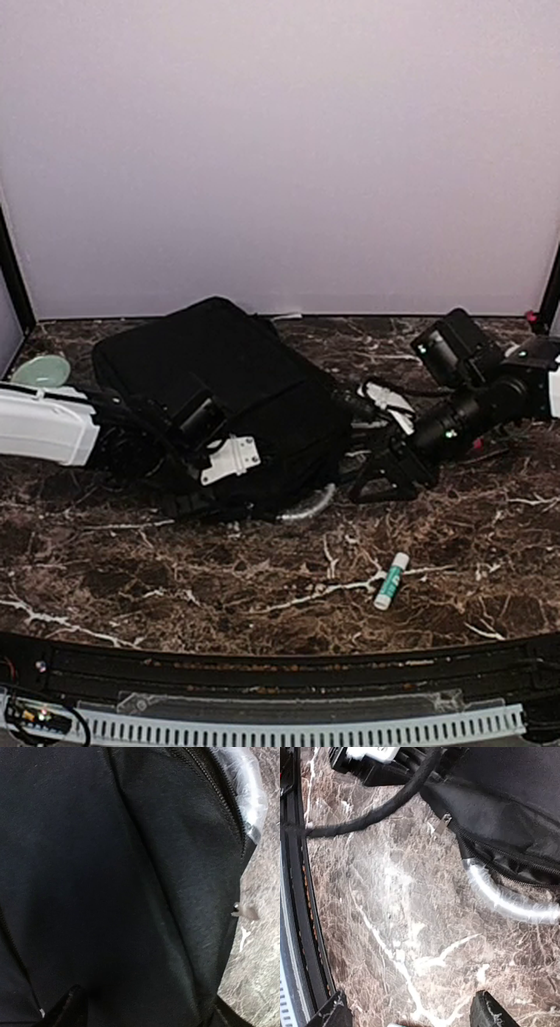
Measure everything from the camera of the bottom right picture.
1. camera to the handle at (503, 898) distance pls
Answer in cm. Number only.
20.8
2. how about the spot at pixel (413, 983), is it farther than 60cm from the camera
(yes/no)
No.
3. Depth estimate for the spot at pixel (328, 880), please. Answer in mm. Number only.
306
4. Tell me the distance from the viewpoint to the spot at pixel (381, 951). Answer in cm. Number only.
25.7
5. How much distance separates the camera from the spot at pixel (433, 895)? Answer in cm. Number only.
24.9
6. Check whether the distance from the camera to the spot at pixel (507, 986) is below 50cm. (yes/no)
Yes.
